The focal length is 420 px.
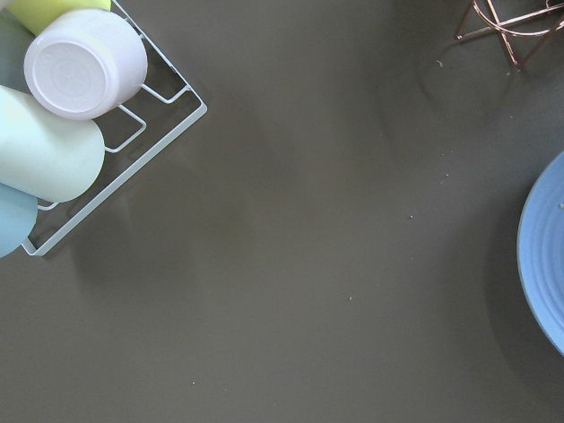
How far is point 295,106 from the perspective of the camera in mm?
404

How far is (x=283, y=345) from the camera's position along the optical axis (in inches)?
14.81

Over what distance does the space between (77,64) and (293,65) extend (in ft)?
0.688

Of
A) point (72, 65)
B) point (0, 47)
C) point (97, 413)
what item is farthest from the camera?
point (97, 413)

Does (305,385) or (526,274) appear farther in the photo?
(305,385)

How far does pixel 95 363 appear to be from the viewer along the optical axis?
1.309ft

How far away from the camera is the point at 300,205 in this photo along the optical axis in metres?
0.391

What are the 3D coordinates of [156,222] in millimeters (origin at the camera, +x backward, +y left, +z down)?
(-409, 123, 11)

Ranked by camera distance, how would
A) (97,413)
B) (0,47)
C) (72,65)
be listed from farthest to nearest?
(97,413)
(0,47)
(72,65)

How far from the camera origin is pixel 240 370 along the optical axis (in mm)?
379

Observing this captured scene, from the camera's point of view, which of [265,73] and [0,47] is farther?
[265,73]

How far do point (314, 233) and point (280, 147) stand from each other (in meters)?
0.089

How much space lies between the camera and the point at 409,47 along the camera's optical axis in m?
0.396

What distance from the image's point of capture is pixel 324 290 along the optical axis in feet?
1.239

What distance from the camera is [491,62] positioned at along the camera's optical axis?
38.4 cm

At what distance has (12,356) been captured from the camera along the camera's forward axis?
1.351 ft

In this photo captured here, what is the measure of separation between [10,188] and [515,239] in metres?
0.411

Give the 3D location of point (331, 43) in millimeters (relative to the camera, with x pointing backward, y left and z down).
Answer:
(-408, -48, -164)

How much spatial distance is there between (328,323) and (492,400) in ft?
0.486

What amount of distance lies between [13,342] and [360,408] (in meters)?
0.343

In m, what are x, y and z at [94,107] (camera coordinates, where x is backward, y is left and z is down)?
(-0.276, 0.124, -0.068)

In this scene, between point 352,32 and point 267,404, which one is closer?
point 267,404

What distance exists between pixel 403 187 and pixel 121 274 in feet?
0.922
